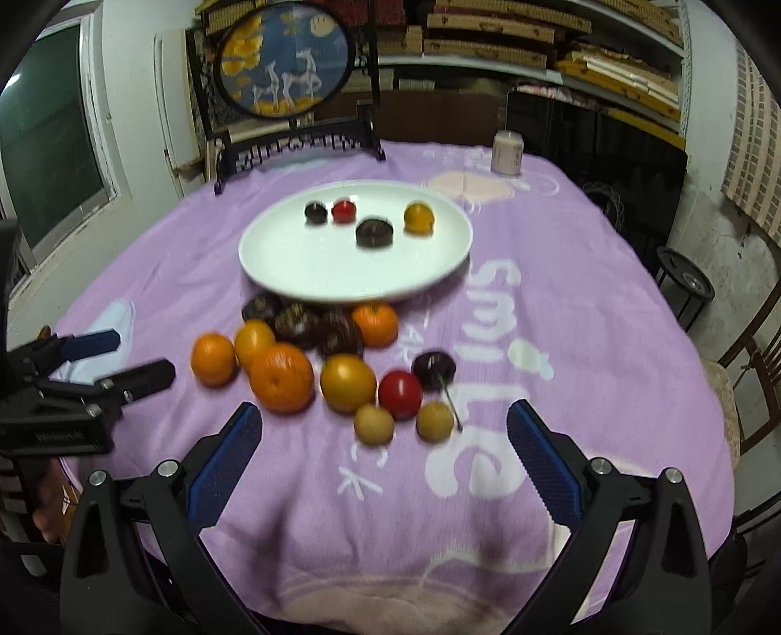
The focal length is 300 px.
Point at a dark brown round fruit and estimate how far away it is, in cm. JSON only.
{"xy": [432, 367], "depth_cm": 19.8}
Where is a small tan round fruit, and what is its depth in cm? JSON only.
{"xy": [372, 424], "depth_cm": 17.3}
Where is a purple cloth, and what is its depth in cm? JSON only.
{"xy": [410, 537], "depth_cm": 13.3}
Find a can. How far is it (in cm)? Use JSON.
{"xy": [508, 144], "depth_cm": 49.0}
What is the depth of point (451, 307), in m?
0.268
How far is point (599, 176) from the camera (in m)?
1.683
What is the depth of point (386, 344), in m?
0.238
